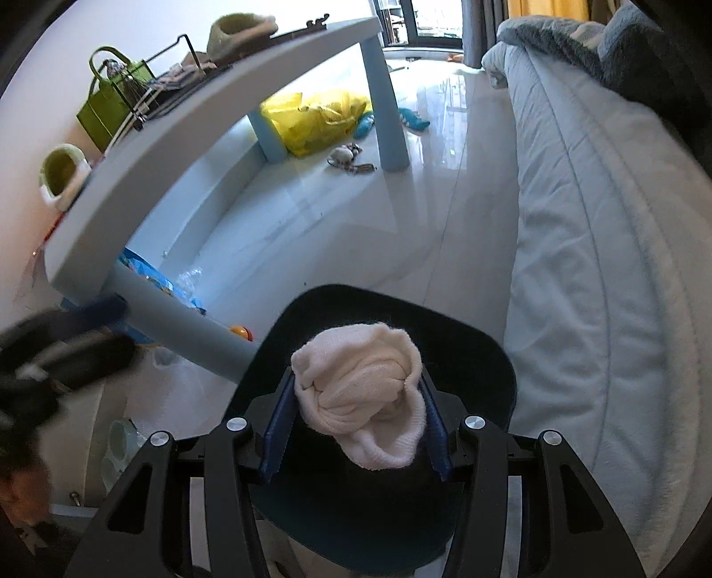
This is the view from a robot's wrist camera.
Is the spot at pixel 568,412 in excess of 22 cm from the lens? True or false?
false
What distance is there between the white cloth wad seen at 361,391 and the spot at pixel 389,378? (Unit: centimetres)
1.1 cm
Estimate the real-world distance between the spot at pixel 146,359 and the dark blue bin seen at 481,356. (Unit: centimetres)
83.6 cm
I'd like the distance from the camera to the white cloth wad seen at 361,391. (Unit: centimetres)
9.3 cm
Distance of the dark blue bin seen at 481,356 from the lens? (Unit: centimetres)
20.1 cm
